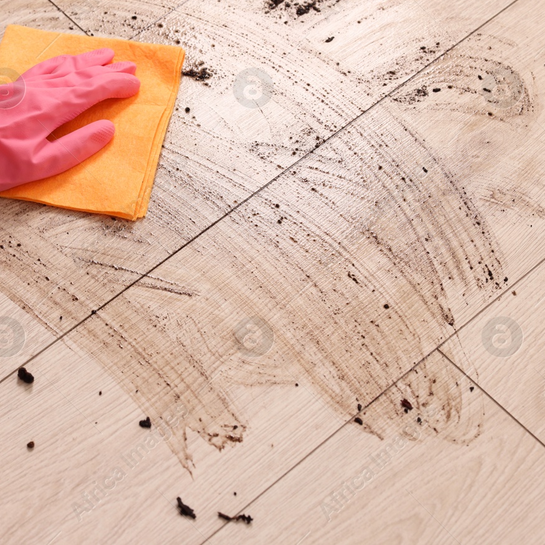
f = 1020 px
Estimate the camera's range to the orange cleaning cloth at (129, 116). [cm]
Approximately 83.6 cm.
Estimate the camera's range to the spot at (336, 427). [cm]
Approximately 73.4 cm.
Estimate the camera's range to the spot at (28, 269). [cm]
Approximately 79.3 cm.
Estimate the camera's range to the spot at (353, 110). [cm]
Approximately 84.1 cm.
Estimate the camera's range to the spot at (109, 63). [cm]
Approximately 85.5 cm.
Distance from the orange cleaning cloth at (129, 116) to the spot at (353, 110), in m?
Approximately 0.185 m.
